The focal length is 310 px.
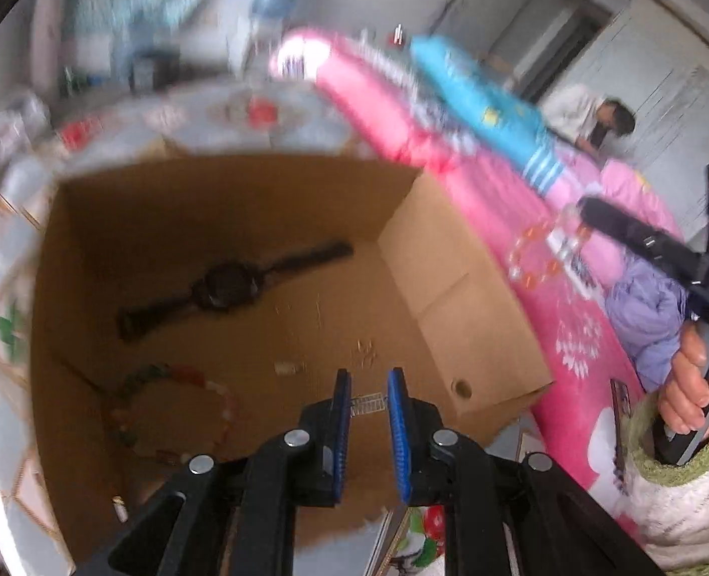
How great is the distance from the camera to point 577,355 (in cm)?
36.0

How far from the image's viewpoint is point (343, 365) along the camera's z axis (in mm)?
255

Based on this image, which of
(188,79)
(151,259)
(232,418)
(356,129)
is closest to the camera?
(232,418)

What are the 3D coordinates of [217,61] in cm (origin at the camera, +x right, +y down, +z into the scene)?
(-90.3, -150.0, 148.6)

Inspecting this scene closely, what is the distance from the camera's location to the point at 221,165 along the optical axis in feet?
0.624

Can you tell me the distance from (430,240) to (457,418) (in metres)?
0.171

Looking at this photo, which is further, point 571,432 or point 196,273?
point 571,432

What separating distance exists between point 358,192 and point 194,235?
0.482ft

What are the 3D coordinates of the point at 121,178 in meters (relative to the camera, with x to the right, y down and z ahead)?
(-0.155, -0.075, 0.153)

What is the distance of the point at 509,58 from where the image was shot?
89.54 inches

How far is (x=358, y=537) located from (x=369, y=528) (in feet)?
0.040

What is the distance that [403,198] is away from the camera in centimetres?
29.8

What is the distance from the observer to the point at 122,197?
16.5cm

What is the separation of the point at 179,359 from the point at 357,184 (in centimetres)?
20.5

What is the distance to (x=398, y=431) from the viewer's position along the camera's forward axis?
8.3 centimetres

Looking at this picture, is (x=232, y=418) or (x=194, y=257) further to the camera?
(x=194, y=257)

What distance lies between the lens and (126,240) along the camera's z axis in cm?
19.4

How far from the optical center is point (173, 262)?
0.239m

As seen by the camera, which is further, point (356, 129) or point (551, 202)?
point (551, 202)

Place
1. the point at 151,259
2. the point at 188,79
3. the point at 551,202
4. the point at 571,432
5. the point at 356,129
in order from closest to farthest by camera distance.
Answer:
the point at 151,259 → the point at 571,432 → the point at 356,129 → the point at 551,202 → the point at 188,79

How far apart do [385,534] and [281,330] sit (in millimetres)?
194

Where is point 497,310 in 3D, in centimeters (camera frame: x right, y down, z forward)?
(11.4, 1.7, 22.8)

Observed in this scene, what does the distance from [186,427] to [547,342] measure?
1.403 feet
